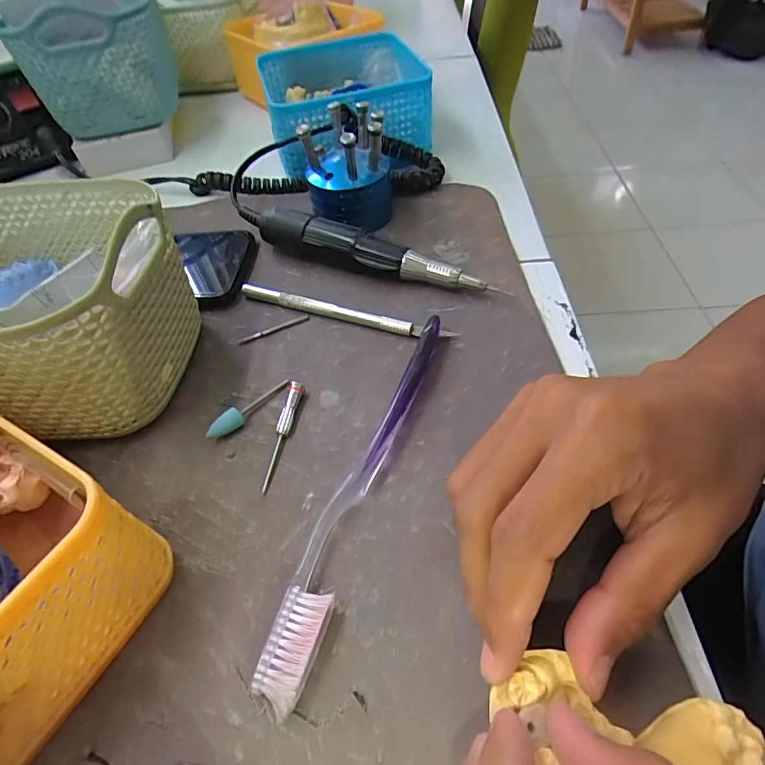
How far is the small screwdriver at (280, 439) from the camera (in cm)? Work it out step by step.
Opposite edges: (299, 383), (264, 496)
True span across the line of sight ≈ 5.8 cm
Span in the image = sqrt((299 - 264)^2 + (496 - 383)^2) = 118 px
Focal length ≈ 470 px
Depth = focal length * true span / span in the image = 470 * 5.8 / 118 = 23.1 cm
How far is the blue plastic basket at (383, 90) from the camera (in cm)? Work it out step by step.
Opposite edges: (268, 114), (432, 82)
True span across the line of sight ≈ 14.6 cm
Span in the image = sqrt((432 - 268)^2 + (114 - 82)^2) = 167 px
Depth = focal length * true span / span in the image = 470 * 14.6 / 167 = 41.1 cm
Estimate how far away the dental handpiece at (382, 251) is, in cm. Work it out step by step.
Opposite edges: (257, 228), (511, 294)
True span across the line of sight ≈ 16.8 cm
Span in the image = sqrt((511 - 257)^2 + (294 - 228)^2) = 262 px
Depth = focal length * true span / span in the image = 470 * 16.8 / 262 = 30.1 cm
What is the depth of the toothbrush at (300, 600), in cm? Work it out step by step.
Opposite edges: (434, 314), (274, 715)
True span across the line of sight ≈ 19.4 cm
Span in the image = sqrt((434 - 274)^2 + (715 - 314)^2) = 432 px
Depth = focal length * true span / span in the image = 470 * 19.4 / 432 = 21.1 cm
